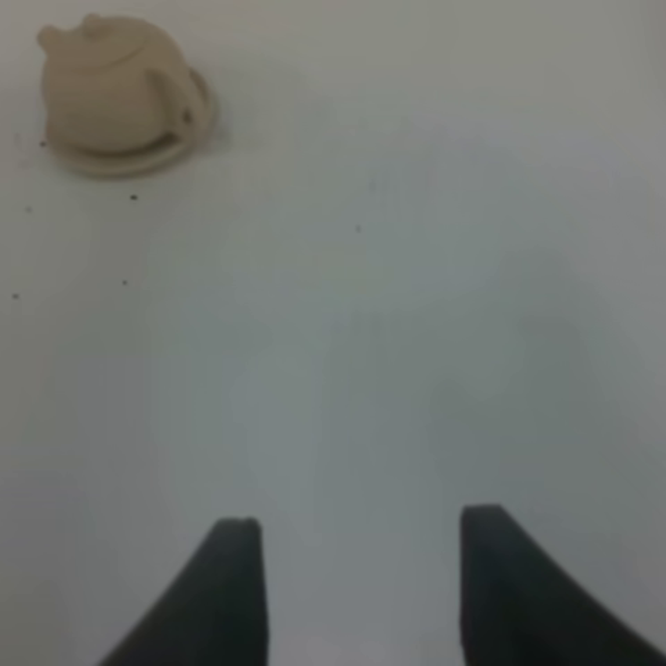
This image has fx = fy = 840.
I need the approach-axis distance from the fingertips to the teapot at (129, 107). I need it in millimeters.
400 mm
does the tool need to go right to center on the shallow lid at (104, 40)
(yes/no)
No
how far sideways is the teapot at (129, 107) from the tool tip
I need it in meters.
0.102 m left
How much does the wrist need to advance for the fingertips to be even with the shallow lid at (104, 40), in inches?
15.8 in
